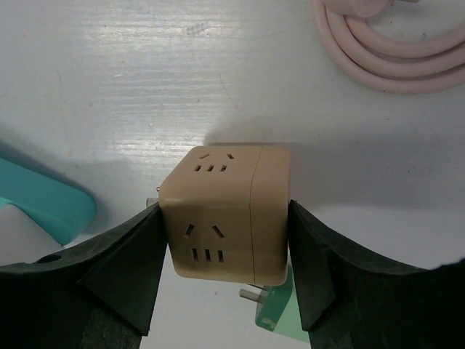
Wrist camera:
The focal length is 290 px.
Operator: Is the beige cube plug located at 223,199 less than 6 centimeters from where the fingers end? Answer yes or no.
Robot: yes
